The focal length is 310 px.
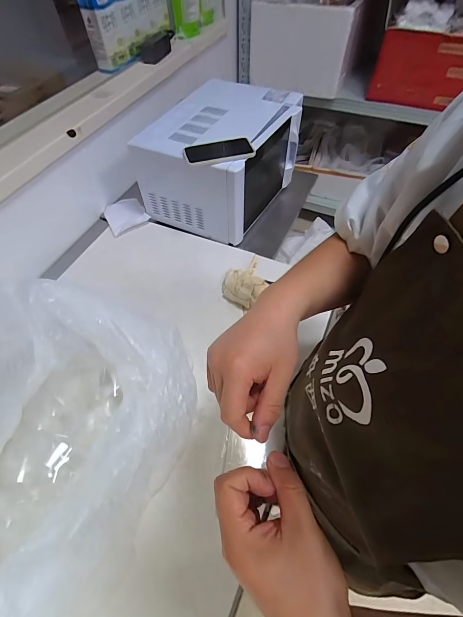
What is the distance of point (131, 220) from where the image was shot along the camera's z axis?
3.107ft

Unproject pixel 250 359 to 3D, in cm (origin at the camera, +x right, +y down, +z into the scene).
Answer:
(1.6, 4.5, 27.6)

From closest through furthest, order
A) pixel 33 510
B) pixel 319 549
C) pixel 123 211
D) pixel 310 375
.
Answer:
pixel 319 549 → pixel 310 375 → pixel 33 510 → pixel 123 211

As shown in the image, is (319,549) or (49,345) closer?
(319,549)

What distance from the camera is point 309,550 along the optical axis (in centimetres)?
21.9

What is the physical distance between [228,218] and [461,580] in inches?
30.14

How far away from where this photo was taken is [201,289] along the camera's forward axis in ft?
2.63

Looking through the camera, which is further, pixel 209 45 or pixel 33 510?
pixel 209 45

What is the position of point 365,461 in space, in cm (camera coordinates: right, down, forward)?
(11.3, 13.0, 26.8)

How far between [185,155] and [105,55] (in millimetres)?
553

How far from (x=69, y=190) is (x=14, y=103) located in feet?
1.42

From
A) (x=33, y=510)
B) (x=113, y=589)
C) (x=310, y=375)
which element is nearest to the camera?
(x=310, y=375)

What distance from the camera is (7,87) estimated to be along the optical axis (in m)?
1.01

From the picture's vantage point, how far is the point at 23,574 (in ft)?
1.24

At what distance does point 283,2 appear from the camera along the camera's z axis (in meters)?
1.18

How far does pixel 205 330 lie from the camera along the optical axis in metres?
0.74

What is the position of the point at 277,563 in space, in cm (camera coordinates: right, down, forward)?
(3.1, 17.3, 21.4)

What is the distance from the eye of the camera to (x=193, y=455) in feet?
1.96

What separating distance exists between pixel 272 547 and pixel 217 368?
0.14 metres

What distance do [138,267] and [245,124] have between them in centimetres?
48.7

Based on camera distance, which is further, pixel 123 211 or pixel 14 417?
pixel 123 211

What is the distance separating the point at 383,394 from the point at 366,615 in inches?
6.74

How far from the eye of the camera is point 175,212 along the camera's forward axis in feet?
2.94
